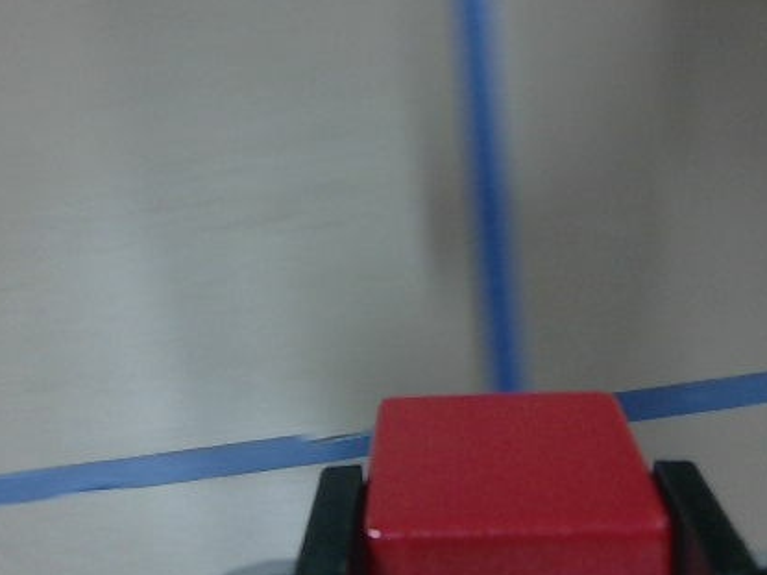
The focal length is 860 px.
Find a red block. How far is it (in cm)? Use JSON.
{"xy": [518, 522], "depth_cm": 13.6}
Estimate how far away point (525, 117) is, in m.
0.255
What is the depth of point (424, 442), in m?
0.158
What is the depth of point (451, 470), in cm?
15.0
